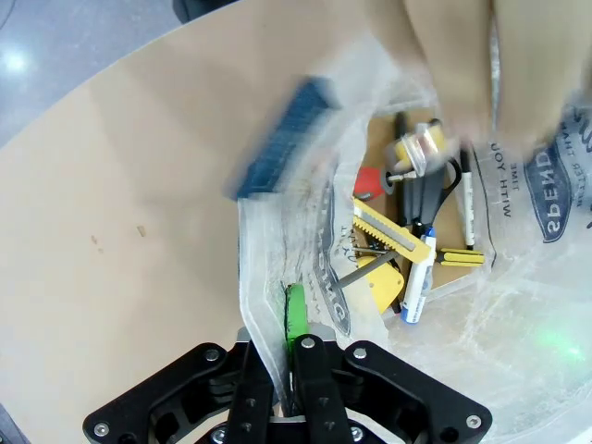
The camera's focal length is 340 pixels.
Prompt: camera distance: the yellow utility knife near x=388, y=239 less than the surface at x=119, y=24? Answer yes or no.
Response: yes

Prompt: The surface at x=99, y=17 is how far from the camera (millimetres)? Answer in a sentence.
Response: Measured from the camera, the surface at x=99, y=17 is 1097 millimetres away.

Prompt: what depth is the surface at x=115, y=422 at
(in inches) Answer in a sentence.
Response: The surface at x=115, y=422 lies at roughly 2.7 inches from the camera.

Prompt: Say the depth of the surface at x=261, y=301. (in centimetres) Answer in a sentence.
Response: In this image, the depth of the surface at x=261, y=301 is roughly 12.0 centimetres.

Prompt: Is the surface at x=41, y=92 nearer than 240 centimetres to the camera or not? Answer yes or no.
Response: yes

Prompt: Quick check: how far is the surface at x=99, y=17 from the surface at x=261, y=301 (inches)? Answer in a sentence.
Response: The estimated distance from the surface at x=261, y=301 to the surface at x=99, y=17 is 63.6 inches.

